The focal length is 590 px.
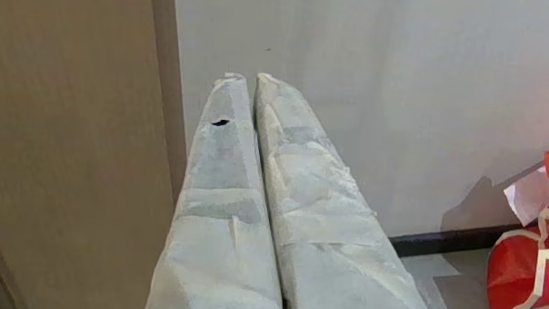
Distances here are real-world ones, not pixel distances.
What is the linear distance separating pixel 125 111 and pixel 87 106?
3.0 cm

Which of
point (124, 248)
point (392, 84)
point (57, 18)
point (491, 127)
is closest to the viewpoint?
point (57, 18)

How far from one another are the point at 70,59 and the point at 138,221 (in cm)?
20.1

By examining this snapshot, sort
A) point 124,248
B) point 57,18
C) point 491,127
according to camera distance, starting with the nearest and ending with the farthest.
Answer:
point 57,18 < point 124,248 < point 491,127

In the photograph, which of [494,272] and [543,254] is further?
[494,272]

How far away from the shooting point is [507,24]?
0.69 metres

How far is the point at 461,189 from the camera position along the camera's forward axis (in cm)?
90.9

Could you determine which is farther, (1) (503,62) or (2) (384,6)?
(1) (503,62)

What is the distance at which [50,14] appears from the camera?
38.8cm

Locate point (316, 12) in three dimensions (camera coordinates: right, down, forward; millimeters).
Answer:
(42, -149, 627)

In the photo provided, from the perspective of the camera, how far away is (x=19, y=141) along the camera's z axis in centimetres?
46.9

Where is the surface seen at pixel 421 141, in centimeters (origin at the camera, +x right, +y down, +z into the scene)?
(18.9, -1.8, 81.5)

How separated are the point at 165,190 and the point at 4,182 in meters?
0.14

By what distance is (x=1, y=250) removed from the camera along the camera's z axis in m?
0.57

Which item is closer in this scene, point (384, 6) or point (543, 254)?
point (384, 6)

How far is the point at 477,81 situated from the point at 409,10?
0.510 ft

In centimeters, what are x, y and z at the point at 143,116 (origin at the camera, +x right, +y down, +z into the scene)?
(-10.7, -3.0, 47.0)

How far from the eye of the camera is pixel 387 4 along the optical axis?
2.091 feet

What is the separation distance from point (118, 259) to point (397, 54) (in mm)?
384

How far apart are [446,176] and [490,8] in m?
0.28

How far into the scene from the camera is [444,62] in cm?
71.5

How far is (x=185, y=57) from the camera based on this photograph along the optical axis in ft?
2.08

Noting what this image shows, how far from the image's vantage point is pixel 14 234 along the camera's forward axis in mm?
557
